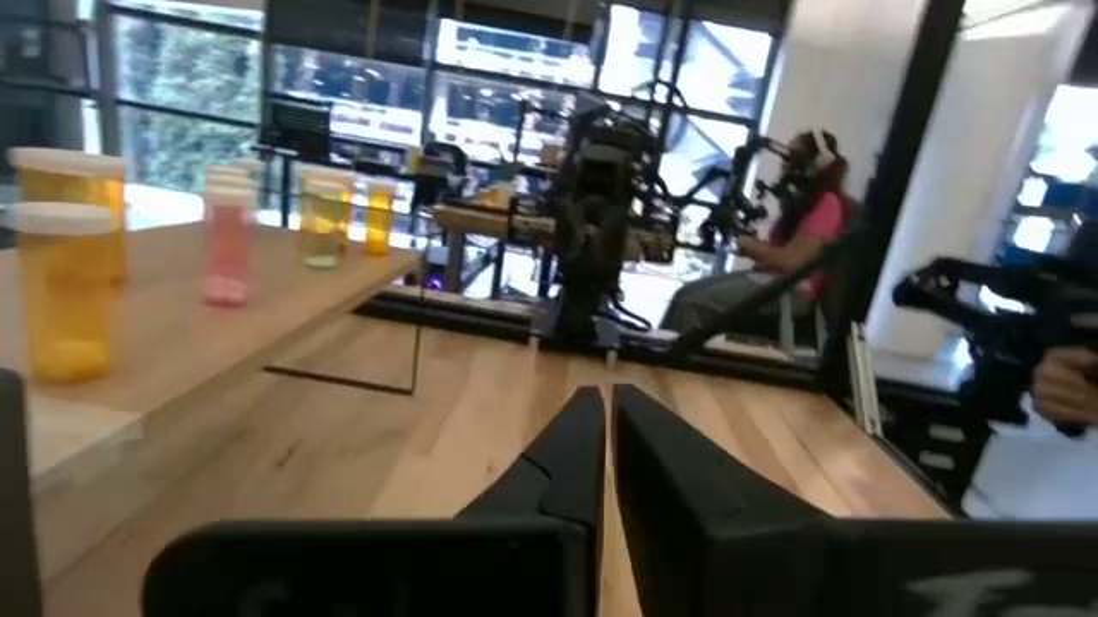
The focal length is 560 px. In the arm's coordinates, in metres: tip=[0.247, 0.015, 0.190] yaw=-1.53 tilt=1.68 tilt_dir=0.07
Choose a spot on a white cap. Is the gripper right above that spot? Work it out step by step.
White cap: at (31, 216)
Spot straight below the gripper: below the picture
Offset right in the picture ≈ -0.187 m
Offset up in the picture ≈ 0.082 m
Picture right, in the arm's axes = (cos(yaw), sin(yaw)) = (cos(-1.53), sin(-1.53)) = (0.041, -0.999)
Picture up, in the arm's axes = (-sin(yaw), cos(yaw)) = (0.999, 0.041)
Move = offset right × picture right + offset up × picture up = -0.187 × (0.041, -0.999) + 0.082 × (0.999, 0.041) = (0.074, 0.190) m
New position = tip + move = (0.247, 0.015) + (0.074, 0.190) = (0.321, 0.205) m
Length of the move = √(0.074² + 0.190²) = 0.204 m
Lined up (within 0.02 m)? 0.204 ≥ 0.02, so no
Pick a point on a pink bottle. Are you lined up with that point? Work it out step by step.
Pink bottle: at (227, 196)
Spot straight below the gripper: below the picture
Offset right in the picture ≈ -0.183 m
Offset up in the picture ≈ 0.188 m
Picture right, in the arm's axes = (cos(yaw), sin(yaw)) = (cos(-1.53), sin(-1.53)) = (0.041, -0.999)
Picture up, in the arm's axes = (-sin(yaw), cos(yaw)) = (0.999, 0.041)
Move = offset right × picture right + offset up × picture up = -0.183 × (0.041, -0.999) + 0.188 × (0.999, 0.041) = (0.180, 0.191) m
New position = tip + move = (0.247, 0.015) + (0.180, 0.191) = (0.427, 0.206) m
Length of the move = √(0.180² + 0.191²) = 0.262 m
Lined up (within 0.02 m)? 0.262 ≥ 0.02, so no
